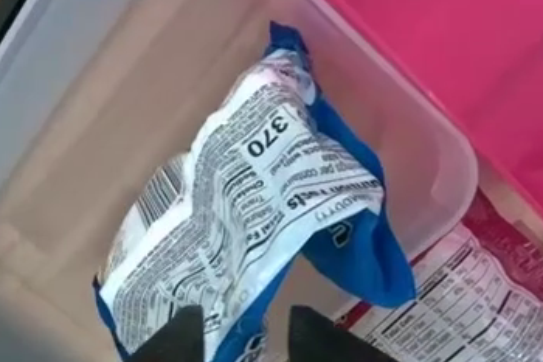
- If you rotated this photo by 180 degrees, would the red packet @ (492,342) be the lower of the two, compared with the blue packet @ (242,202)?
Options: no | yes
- no
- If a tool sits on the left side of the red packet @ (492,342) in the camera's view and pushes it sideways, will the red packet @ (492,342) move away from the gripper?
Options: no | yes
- yes
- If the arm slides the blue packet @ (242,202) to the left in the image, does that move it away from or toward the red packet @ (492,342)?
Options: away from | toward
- away from
